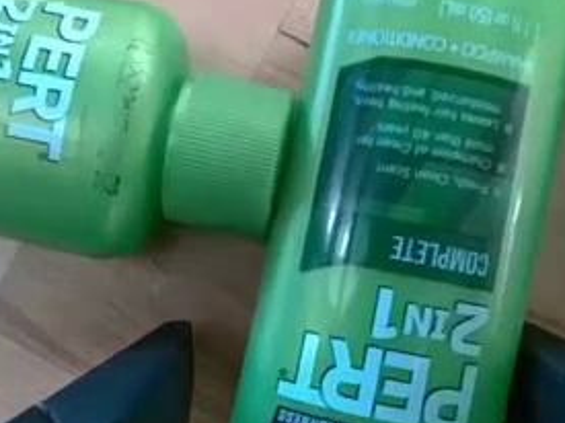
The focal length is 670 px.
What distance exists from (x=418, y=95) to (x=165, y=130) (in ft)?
0.11

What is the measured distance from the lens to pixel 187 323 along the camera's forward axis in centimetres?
10.4

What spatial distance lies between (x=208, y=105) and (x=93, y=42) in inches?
0.70

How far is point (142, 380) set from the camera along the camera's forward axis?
8.0cm

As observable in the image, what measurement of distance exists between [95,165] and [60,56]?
16 mm

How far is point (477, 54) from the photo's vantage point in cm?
8.7

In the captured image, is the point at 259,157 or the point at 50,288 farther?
the point at 50,288

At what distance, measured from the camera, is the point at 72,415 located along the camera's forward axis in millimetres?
70

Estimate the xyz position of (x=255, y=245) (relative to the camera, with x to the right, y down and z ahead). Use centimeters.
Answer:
(-0.4, 0.6, 11.2)

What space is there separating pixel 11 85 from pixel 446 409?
71mm

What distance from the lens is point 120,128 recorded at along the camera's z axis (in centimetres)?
8.9

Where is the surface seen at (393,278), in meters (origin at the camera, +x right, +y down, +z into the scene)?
(0.014, 0.009, 0.085)

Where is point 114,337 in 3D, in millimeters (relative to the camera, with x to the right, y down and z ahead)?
(-28, 21, 111)

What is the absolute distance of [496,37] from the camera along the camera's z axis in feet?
0.29

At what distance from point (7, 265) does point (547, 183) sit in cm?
8.7

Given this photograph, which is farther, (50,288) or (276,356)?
(50,288)

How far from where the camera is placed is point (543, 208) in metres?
0.09

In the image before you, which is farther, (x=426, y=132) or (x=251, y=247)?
(x=251, y=247)

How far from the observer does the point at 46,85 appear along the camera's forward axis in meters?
0.09

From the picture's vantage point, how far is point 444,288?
0.278 ft
